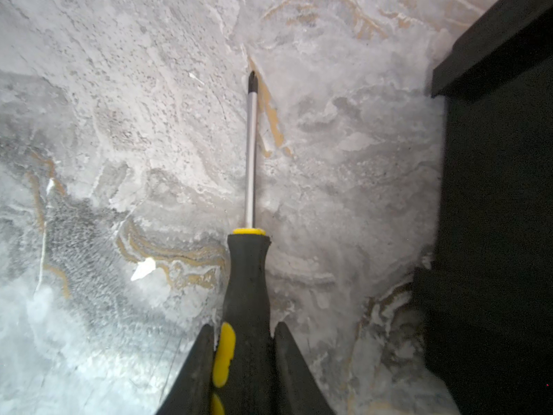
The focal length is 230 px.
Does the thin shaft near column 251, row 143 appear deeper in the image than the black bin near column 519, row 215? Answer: yes
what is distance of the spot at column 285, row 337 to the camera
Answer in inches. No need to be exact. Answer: Estimated at 3in.
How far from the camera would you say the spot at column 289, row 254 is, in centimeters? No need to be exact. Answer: Depth: 11cm.
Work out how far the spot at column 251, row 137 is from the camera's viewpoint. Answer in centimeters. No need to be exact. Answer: Somewhere near 11cm.
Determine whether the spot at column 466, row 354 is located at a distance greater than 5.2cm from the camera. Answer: yes
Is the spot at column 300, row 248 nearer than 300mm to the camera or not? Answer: yes
